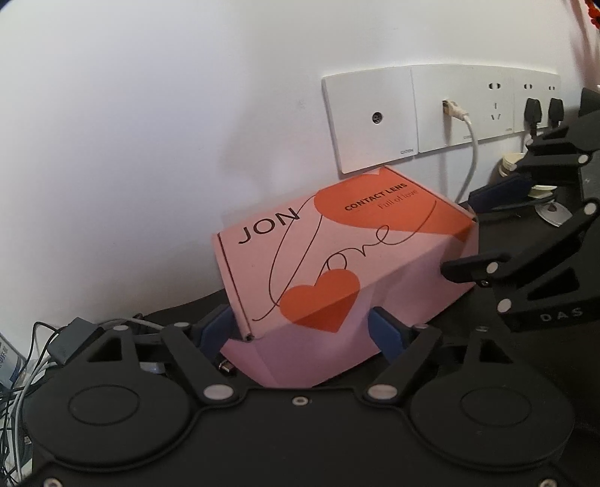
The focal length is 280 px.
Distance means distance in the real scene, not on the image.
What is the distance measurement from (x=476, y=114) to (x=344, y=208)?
0.660 feet

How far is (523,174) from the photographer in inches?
5.17

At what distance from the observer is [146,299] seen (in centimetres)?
26.2

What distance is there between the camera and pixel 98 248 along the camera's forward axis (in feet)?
0.721

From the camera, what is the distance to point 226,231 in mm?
212

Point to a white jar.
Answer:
[512, 165]

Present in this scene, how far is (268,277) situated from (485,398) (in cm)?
13.5

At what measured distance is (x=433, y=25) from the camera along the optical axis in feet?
0.605

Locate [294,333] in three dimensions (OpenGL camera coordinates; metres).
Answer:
(-0.003, -0.047, -0.141)

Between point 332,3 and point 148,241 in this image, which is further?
point 148,241

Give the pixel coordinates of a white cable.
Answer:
(474, 153)

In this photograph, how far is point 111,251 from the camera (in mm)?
226

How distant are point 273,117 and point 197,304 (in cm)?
18.1

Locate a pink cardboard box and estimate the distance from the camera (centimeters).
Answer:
(337, 254), 17.0 centimeters

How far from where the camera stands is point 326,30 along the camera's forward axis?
176mm

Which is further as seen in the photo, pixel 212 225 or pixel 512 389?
pixel 212 225

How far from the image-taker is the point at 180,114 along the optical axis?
18.6 centimetres

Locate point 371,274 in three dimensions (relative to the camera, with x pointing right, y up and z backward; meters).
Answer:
(0.040, -0.017, -0.153)

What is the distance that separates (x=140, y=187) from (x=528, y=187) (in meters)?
0.290

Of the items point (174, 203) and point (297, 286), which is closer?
point (297, 286)
